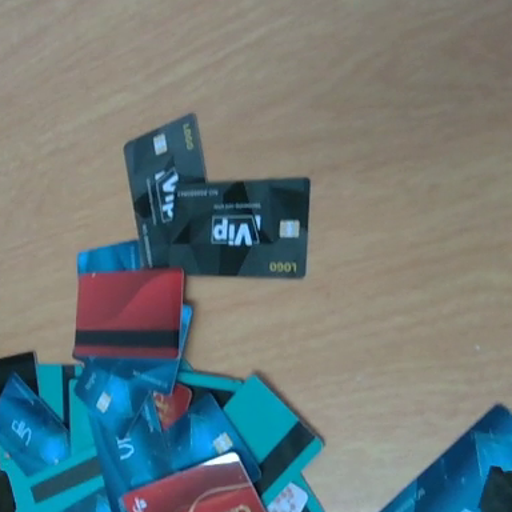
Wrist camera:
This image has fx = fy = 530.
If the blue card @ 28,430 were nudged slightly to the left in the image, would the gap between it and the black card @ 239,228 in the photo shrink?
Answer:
no
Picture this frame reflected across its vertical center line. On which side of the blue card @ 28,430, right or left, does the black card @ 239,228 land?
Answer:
left
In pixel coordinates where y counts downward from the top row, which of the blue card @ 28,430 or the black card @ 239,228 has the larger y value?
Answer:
the blue card
